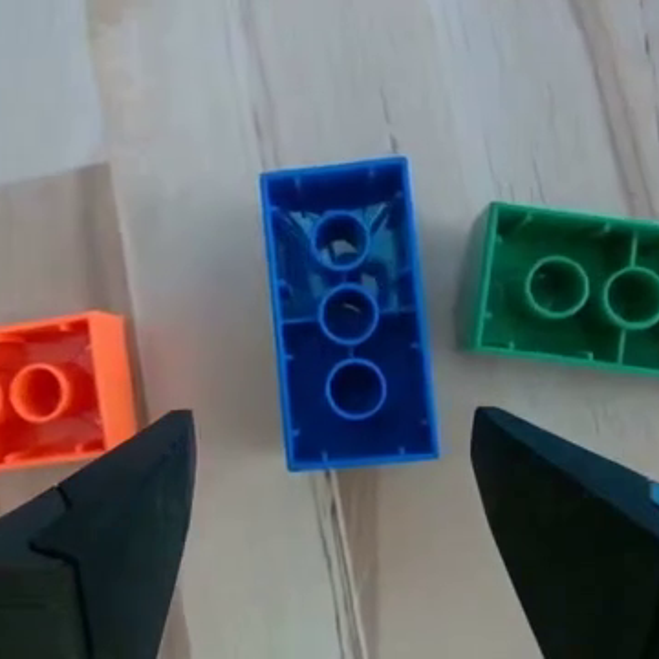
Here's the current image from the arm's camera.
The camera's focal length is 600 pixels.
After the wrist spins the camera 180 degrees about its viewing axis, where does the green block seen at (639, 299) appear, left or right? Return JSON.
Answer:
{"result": "left"}
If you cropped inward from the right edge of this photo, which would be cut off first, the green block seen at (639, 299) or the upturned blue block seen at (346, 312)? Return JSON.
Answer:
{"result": "the green block"}
